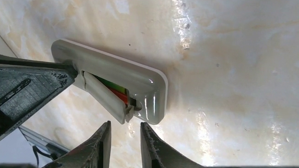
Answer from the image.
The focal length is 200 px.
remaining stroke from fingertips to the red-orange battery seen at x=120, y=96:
1 inch
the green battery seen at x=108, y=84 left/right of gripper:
Left
